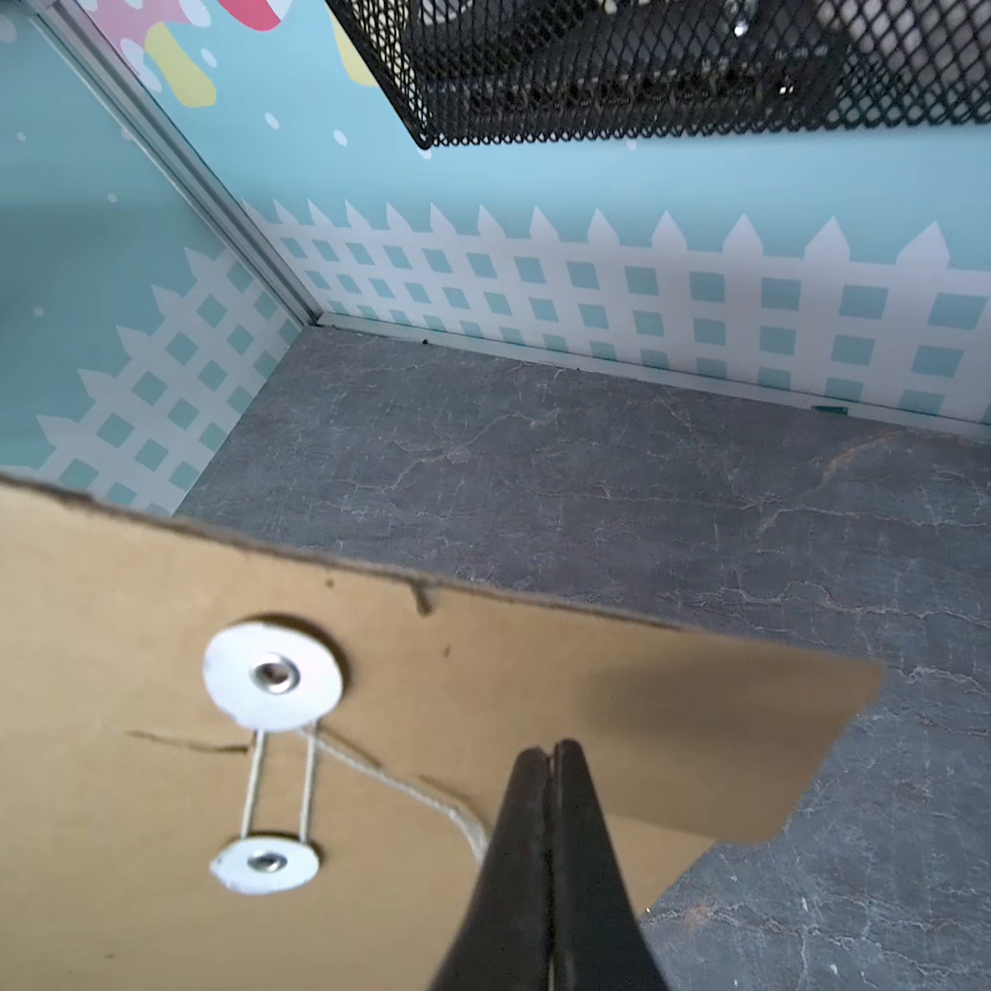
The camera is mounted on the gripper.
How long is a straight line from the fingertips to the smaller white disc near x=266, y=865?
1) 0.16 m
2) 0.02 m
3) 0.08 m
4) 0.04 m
3
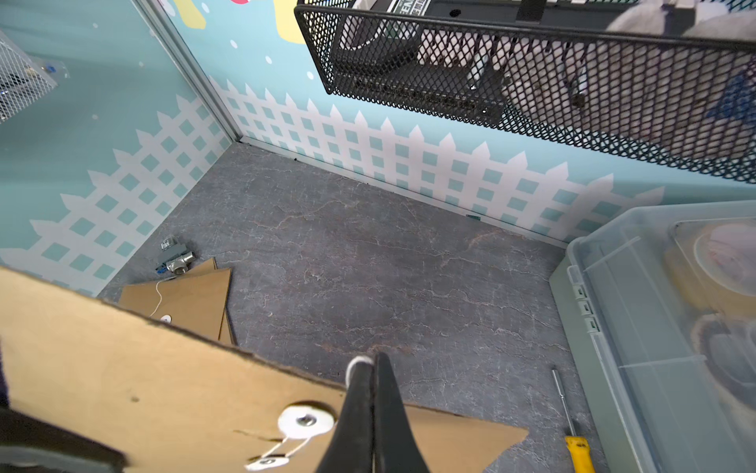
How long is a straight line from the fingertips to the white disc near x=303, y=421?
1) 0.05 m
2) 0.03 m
1
